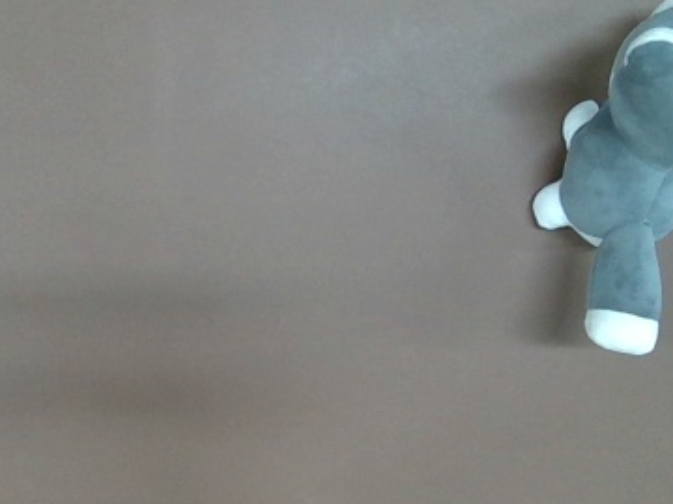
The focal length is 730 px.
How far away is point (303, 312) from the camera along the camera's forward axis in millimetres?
662

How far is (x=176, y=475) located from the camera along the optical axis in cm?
67.2

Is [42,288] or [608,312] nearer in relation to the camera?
[608,312]

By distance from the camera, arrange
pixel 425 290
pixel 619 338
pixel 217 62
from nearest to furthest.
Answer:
pixel 619 338 < pixel 217 62 < pixel 425 290

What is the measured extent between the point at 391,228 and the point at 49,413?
0.364 m

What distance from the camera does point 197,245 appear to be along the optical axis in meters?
0.646

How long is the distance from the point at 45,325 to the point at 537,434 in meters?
0.471

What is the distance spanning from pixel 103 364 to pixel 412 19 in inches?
16.22

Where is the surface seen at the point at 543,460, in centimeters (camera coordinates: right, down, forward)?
(19.4, 19.8, 69.9)

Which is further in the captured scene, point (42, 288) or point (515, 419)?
point (515, 419)

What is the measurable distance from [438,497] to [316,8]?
0.463 metres

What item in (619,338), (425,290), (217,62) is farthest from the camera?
(425,290)

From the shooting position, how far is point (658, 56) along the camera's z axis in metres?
0.506

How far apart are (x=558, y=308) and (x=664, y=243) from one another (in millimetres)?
108

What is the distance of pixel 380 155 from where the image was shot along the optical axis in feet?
2.130

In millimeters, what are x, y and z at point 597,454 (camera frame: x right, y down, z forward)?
(245, 193, 703)

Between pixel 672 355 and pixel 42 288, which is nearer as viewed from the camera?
pixel 42 288

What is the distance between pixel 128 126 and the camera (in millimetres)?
627

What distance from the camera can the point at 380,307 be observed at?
0.667 m

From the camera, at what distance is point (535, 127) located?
0.656 m

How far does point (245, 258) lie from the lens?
65.1 centimetres

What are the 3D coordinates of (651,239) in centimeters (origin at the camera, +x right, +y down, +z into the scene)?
(23.9, -0.8, 58.3)

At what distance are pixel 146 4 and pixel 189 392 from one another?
34.8 cm
